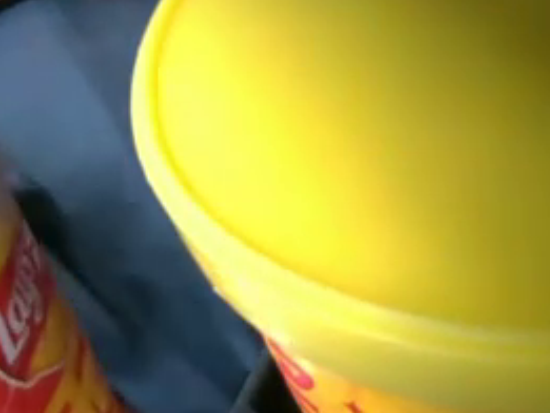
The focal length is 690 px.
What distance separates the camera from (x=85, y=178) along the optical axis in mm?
410

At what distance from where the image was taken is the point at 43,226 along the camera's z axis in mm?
391

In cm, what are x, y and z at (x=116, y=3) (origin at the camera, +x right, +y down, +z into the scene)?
(-10.5, -14.0, 51.9)

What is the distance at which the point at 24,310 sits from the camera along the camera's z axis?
0.154 meters

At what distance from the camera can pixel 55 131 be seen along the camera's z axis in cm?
43.8

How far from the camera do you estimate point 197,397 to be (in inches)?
12.30

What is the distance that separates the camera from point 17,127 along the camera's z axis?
44.5 cm

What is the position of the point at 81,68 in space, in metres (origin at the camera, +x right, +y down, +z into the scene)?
(-0.117, -0.086, 0.475)

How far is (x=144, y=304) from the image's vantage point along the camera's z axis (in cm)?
34.9

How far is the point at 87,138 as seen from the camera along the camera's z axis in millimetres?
431

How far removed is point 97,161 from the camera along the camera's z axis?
0.418 metres

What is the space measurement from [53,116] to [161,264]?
13.8 cm

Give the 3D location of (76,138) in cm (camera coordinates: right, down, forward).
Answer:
(-11.0, -3.9, 43.2)
